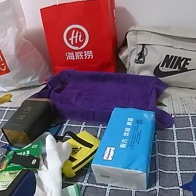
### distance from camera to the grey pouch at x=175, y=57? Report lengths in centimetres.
52.1

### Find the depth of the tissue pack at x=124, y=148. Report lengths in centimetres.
29.8

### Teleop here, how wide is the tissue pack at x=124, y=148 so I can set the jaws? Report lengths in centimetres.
8.8

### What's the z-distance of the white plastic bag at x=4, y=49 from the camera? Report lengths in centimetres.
49.1

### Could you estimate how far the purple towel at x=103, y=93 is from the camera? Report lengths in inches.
21.5

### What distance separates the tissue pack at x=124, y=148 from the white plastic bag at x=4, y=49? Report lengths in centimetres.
50.0

